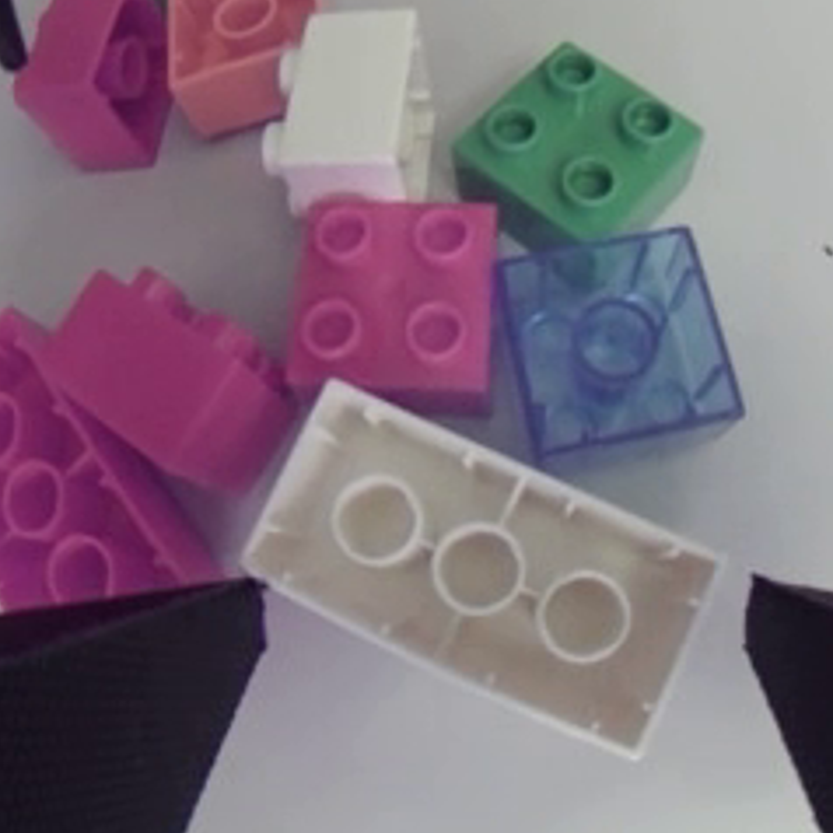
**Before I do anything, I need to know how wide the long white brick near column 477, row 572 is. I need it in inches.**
Around 1.2 in across.

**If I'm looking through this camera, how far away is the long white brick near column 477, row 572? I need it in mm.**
The depth is 107 mm.

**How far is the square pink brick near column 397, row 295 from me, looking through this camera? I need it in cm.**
That's 11.9 cm.

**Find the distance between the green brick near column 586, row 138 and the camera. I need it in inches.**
Approximately 5.1 in.

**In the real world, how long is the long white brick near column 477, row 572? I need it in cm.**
My estimate is 6.2 cm.

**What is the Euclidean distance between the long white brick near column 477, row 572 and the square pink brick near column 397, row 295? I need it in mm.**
I'd say 43 mm.

